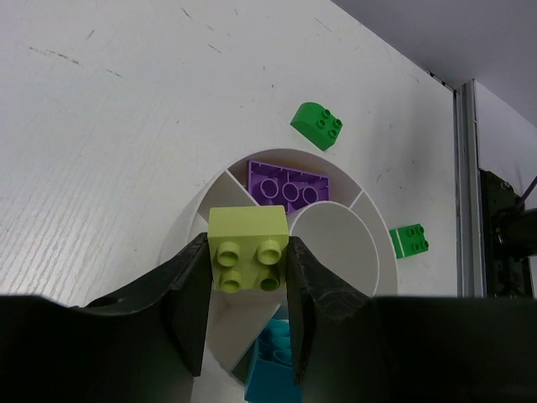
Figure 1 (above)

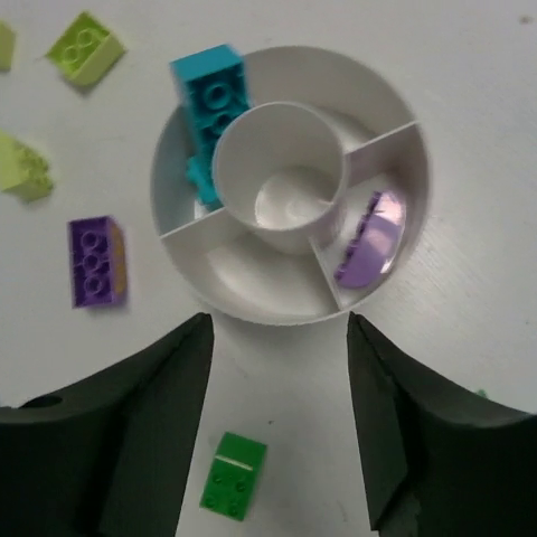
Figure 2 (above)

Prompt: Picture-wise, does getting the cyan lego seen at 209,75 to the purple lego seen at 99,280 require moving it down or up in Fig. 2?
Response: down

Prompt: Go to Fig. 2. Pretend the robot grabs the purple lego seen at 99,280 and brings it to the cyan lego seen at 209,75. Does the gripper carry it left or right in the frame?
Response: right

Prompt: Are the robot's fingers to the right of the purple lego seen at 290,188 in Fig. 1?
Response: Nope.

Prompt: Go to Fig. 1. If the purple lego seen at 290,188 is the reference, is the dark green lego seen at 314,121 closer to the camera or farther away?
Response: farther

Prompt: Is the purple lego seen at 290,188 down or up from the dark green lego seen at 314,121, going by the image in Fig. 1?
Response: down

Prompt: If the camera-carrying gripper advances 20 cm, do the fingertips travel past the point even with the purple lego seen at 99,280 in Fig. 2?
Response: Yep.

